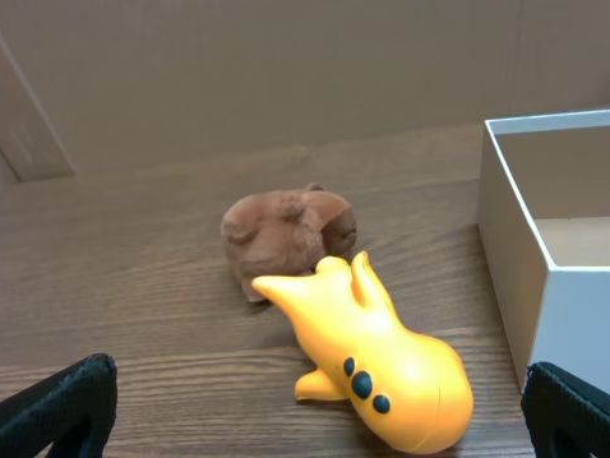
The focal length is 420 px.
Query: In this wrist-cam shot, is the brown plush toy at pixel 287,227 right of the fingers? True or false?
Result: false
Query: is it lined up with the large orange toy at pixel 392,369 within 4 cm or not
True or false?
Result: false
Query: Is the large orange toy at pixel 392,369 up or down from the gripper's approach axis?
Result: Go down.
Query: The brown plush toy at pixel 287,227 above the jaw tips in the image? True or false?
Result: True.
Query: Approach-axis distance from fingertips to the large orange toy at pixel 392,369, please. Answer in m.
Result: 0.082 m from the fingertips.
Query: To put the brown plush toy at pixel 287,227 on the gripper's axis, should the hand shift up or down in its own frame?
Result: It's down.
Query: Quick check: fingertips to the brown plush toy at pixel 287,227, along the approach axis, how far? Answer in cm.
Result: About 22.3 cm along the axis.
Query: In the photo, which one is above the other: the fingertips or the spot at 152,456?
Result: In the photo, the fingertips are above the spot at 152,456.
